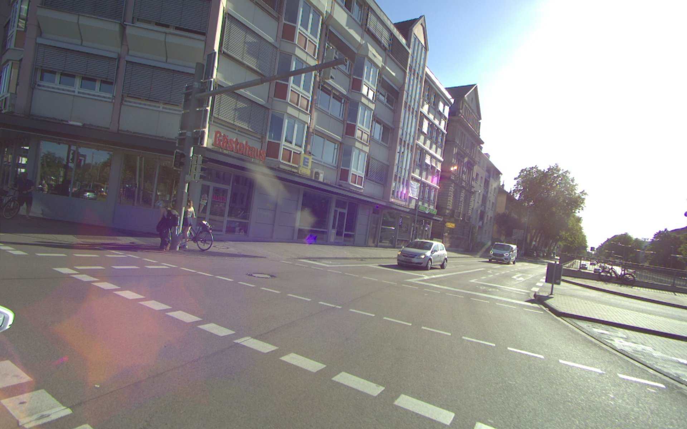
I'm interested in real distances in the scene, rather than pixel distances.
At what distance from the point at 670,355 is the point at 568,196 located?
76986 mm

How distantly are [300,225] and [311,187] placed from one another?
11.2 ft

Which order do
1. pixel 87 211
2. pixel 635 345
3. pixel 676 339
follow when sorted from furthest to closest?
pixel 87 211 → pixel 676 339 → pixel 635 345

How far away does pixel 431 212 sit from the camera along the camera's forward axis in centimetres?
3507

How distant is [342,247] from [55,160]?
19338mm

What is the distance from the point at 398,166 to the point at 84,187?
23.1m

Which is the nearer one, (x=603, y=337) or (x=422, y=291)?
(x=603, y=337)

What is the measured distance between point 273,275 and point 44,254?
5154mm

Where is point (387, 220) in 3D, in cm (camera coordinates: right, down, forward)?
(377, -33, 3136)

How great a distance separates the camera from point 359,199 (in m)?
24.5

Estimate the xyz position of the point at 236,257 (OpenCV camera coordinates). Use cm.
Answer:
(-390, 115, 1271)

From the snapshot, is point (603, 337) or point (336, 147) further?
point (336, 147)

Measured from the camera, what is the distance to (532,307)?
10192 millimetres

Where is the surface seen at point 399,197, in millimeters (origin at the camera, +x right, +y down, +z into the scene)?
(4649, -2194, 30376)

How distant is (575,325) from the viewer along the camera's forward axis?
8.24 metres

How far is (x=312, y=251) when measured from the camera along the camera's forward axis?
18332mm

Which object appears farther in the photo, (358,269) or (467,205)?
(467,205)

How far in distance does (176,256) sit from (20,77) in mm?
10117

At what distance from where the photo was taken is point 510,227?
73.6 m

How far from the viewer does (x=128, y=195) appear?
21809 mm

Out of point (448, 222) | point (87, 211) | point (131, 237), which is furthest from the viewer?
point (448, 222)

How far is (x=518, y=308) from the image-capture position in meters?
9.82

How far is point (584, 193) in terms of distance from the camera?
74319 mm
